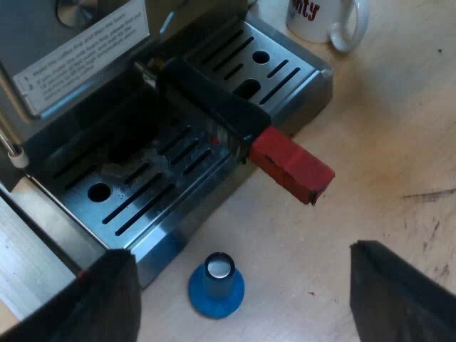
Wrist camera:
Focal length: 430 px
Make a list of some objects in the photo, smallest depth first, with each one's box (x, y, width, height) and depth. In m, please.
- blue coffee tamper: [189, 252, 55, 67]; 0.346 m
- silver espresso machine: [0, 0, 332, 287]; 0.391 m
- white mug: [286, 0, 84, 52]; 0.533 m

